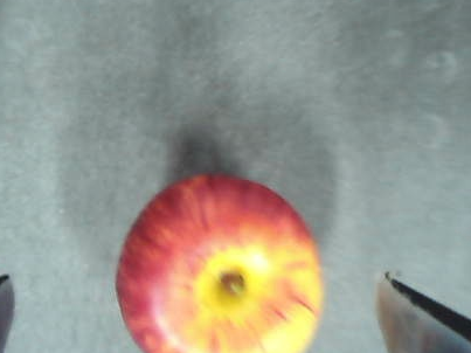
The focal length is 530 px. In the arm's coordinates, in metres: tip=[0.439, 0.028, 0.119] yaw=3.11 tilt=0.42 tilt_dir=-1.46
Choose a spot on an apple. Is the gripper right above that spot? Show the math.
Apple: pixel (222, 281)
Where the gripper would land: (207, 272)
Error right in the image: about 0.005 m
Error up in the image: about -0.003 m
Image right, in the arm's axes = (cos(yaw), sin(yaw)) = (cos(3.11), sin(3.11)) = (-1.000, 0.032)
Image up, in the arm's axes = (-sin(yaw), cos(yaw)) = (-0.032, -1.000)
Move = error right * image right + error up * image up = 0.005 * (-1.000, 0.032) + (-0.003) * (-0.032, -1.000) = (-0.005, 0.003) m
Target = tip + move = (0.439, 0.028) + (-0.005, 0.003) = (0.434, 0.031) m
Distance to move = sqrt((-0.005)^2 + 0.003^2) = 0.006 m
Lined up (within 0.02 m)? 0.006 < 0.02, so yes
